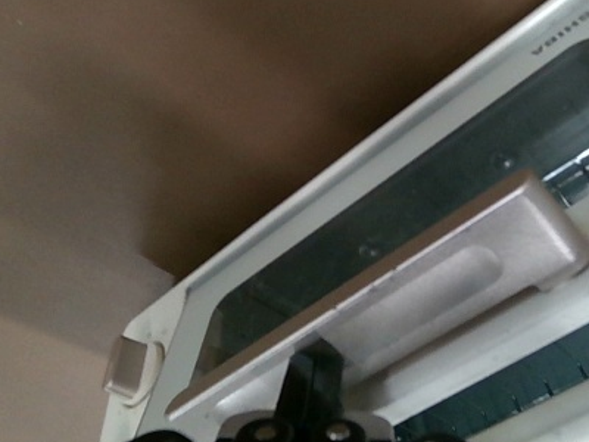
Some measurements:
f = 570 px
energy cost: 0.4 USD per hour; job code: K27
Query: Can you tell how far the oven door located at (441, 227) is from the camera? Tell me briefly.
Result: Roughly 5.8in.
Query: Roughly how far is the point at (293, 230) from the silver handle located at (457, 271) in the actual scene? Tell me briefly.
Result: It comes to 6.5in.
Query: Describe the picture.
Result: A tilted close-up shows a pale appliance with dark window panels and a long silvery handle, with a black gripper at the bottom edge and a brown surface at upper left.
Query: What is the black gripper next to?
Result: The long silvery handle.
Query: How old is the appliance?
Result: I can't tell its age from the photo.
Query: Tell me the distance between the camera and the silver handle located at (457, 271). Tell me briefly.
Result: The depth is 5.8in.
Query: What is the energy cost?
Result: 0.4 USD per hour
